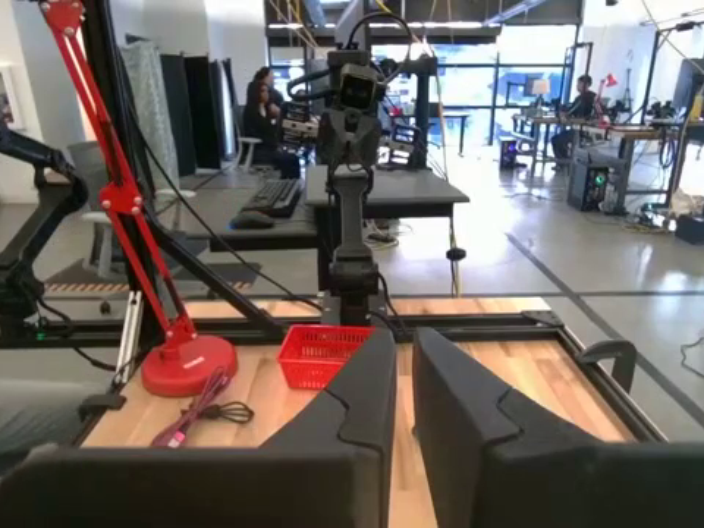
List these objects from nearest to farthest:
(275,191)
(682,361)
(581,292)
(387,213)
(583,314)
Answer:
(387,213) → (275,191) → (682,361) → (583,314) → (581,292)

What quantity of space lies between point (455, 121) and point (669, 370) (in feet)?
12.869

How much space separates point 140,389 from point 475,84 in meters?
5.443

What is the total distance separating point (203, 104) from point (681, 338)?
16.670 feet

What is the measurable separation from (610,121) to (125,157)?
5259 mm

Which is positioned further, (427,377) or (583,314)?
(583,314)

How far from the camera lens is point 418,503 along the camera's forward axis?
1.693 feet

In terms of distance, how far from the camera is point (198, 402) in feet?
2.137

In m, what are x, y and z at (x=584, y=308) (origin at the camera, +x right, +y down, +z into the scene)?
(1.432, 0.275, 2.889)

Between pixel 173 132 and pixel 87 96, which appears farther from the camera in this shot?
pixel 173 132

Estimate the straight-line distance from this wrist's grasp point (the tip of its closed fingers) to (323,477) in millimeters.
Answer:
76

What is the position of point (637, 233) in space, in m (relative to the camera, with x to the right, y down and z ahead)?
(2.570, -0.271, 4.211)

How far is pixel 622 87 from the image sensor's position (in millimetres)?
5026

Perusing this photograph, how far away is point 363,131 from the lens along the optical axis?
600 mm

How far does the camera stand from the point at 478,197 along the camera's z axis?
5522 mm

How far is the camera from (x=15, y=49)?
4.553m

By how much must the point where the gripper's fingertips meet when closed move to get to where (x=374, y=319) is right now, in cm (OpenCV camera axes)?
(2.9, 7.9, 74.3)

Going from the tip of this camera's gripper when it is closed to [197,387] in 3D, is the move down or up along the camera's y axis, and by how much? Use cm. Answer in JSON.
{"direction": "down", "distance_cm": 16.4}

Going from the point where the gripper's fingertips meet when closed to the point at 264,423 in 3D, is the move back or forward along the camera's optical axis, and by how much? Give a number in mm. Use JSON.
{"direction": "forward", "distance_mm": 537}

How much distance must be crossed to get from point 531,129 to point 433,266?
9.464ft

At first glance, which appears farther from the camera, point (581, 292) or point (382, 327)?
point (581, 292)

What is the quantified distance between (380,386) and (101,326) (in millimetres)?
927

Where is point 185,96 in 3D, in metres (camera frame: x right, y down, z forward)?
(-1.882, -1.903, 5.407)

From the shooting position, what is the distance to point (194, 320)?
0.895 meters

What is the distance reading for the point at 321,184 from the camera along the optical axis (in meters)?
1.386

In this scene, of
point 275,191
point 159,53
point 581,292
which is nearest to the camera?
point 275,191

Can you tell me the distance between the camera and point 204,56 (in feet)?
17.526
